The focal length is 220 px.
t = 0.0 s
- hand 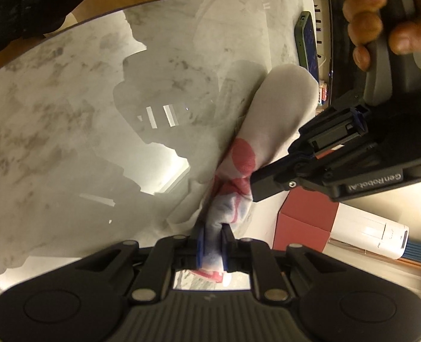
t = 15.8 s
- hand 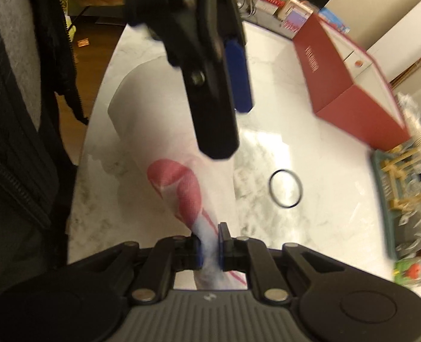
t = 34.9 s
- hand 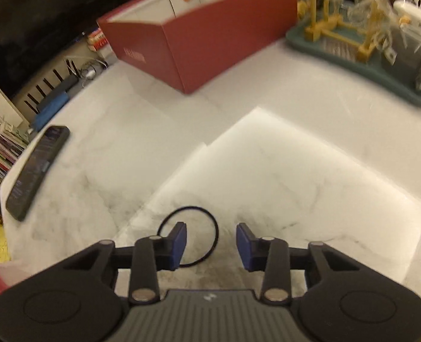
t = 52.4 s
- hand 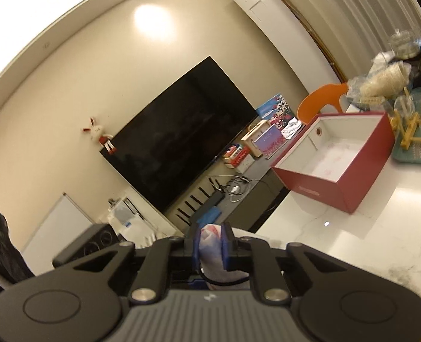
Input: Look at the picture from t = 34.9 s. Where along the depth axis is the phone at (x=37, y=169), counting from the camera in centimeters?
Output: about 27.4cm
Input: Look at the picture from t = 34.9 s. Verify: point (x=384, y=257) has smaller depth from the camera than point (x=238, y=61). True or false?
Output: true
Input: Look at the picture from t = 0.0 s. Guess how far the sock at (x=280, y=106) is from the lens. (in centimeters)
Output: about 16.8cm
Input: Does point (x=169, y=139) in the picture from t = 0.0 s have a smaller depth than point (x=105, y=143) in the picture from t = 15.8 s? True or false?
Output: true
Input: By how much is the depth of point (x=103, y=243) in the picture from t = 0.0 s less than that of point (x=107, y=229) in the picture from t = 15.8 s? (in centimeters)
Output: 9.4cm
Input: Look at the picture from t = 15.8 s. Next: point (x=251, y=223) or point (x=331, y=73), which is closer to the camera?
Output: point (x=251, y=223)
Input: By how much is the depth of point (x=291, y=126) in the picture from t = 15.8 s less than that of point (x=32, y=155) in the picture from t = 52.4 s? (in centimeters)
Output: 111.7cm
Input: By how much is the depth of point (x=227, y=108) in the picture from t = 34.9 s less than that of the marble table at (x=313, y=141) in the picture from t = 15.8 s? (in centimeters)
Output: 9.9cm
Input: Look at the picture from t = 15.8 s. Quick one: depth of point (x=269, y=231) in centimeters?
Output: about 26.5cm
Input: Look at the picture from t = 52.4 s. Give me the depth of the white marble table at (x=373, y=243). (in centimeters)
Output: about 33.9cm
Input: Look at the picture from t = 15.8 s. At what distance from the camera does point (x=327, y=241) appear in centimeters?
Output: about 29.3cm
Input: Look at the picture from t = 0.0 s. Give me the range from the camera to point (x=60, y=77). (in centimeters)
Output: about 6.8cm
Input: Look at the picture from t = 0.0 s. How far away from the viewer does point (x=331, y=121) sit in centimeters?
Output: about 15.2cm
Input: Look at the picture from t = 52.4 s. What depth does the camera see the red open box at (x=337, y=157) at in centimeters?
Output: about 60.1cm
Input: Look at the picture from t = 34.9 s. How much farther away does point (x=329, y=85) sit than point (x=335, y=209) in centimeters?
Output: about 8.3cm
